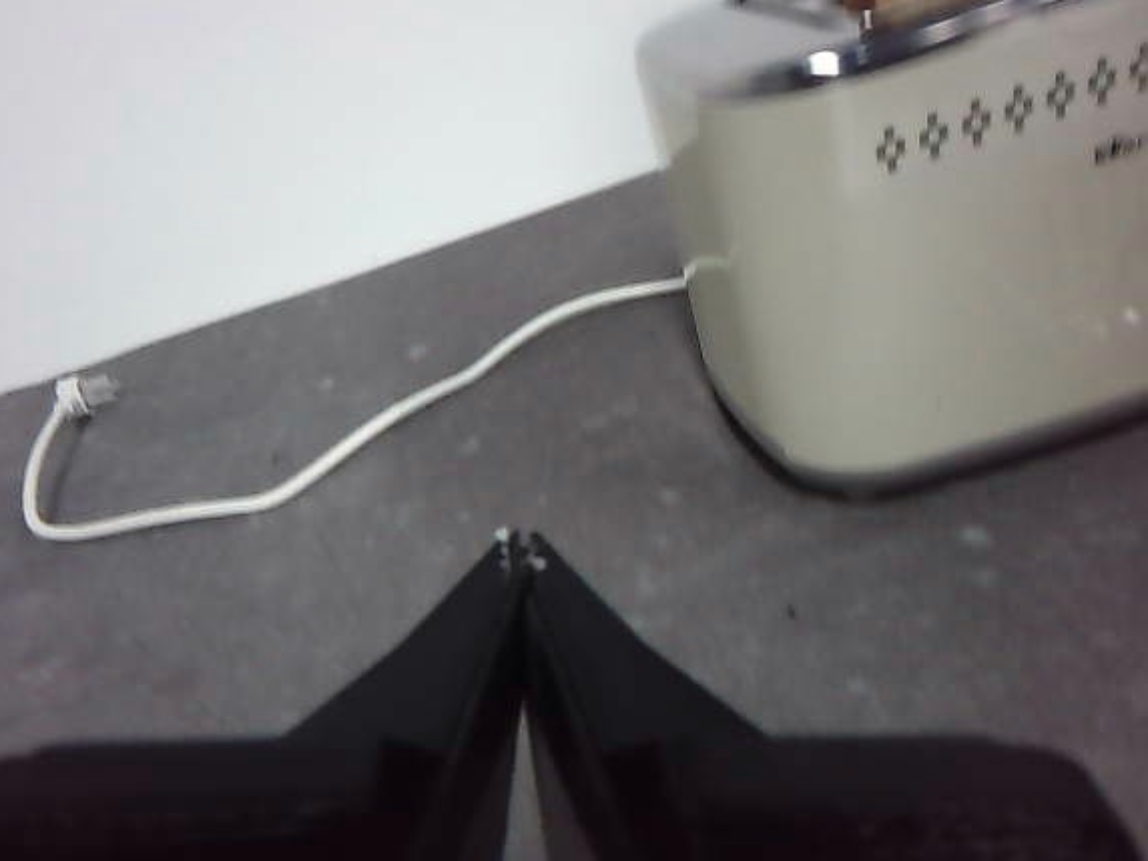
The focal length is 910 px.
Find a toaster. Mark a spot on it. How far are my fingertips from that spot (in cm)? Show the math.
Where the fingertips would meet: at (520, 564), depth ≈ 13.3 cm
Toaster: at (910, 187), depth ≈ 28.6 cm
Ahead = object depth - fingertip depth = 28.6 - 13.3 = 15.3 cm
Right of the fingertips ≈ 12.2 cm
Down from the fingertips ≈ -8.7 cm
Distance = √(ahead² + right² + down²) = √(15.3² + 12.2² + (-8.7)²) = 21.4 cm
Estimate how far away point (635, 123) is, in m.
0.781
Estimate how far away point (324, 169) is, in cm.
74.2
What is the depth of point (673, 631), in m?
0.334
